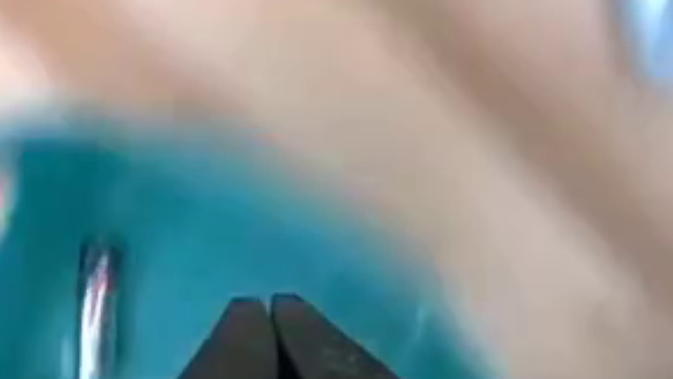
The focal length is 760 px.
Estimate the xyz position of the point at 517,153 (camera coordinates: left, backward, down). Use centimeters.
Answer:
(-5.1, -23.6, -1.0)

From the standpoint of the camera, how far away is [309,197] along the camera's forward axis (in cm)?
24.5

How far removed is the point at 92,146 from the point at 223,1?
0.217 feet

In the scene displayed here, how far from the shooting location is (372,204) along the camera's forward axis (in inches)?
9.59

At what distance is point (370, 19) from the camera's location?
0.232 m

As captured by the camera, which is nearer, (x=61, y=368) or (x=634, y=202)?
(x=634, y=202)

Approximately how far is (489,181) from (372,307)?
0.054 m

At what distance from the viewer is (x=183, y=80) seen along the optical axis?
0.792 ft

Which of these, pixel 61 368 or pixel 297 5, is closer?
pixel 297 5

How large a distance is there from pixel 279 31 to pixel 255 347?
0.536 ft

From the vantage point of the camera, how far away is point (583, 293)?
0.243 m

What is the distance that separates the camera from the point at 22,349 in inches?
10.33

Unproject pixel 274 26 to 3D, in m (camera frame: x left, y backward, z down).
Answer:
(0.020, -0.235, -0.050)

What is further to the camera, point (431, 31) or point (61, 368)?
point (61, 368)

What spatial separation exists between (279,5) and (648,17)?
9.8 centimetres

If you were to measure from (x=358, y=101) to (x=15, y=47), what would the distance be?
118 mm

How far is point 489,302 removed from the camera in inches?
9.71

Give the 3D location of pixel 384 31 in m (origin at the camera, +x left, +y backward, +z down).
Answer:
(-0.013, -0.232, -0.046)

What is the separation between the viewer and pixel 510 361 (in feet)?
0.820

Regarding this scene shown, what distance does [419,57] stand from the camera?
0.232 meters

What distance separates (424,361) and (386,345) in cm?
1.2
